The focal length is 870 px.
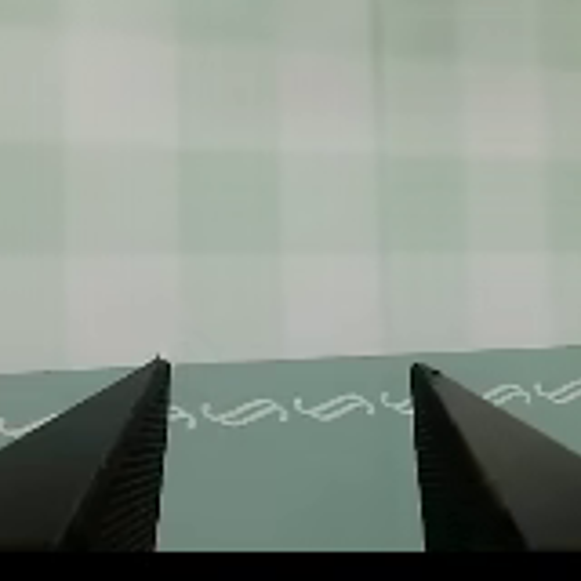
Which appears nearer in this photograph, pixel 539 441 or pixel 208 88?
pixel 539 441

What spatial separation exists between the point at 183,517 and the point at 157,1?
0.18 m

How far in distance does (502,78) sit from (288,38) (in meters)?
0.09

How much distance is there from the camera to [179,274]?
31.2cm

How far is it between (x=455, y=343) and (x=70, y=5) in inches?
7.55

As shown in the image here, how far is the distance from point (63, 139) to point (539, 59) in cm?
20.0

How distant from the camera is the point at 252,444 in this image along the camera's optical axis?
0.32 meters

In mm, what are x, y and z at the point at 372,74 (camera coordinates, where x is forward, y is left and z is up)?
(339, -32, 85)

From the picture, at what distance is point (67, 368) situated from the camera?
0.30 metres

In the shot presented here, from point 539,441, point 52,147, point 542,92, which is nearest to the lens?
point 539,441

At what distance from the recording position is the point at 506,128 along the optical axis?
0.36 meters

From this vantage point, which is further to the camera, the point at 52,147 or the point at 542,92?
the point at 542,92

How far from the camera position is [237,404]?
12.48 inches

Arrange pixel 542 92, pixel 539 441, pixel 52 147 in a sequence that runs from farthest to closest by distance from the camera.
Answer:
1. pixel 542 92
2. pixel 52 147
3. pixel 539 441

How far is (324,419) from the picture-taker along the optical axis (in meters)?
0.33

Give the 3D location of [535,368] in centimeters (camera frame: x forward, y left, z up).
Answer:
(35.9, -10.1, -3.2)

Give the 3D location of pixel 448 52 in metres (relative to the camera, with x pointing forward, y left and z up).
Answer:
(0.350, -0.064, 0.097)

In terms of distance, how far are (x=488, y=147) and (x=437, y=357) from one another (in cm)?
8.9

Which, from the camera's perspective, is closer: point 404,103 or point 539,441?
point 539,441

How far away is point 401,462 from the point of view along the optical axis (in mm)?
337

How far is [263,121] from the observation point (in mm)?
324

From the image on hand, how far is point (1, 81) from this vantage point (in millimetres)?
294

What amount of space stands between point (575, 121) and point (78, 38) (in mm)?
208
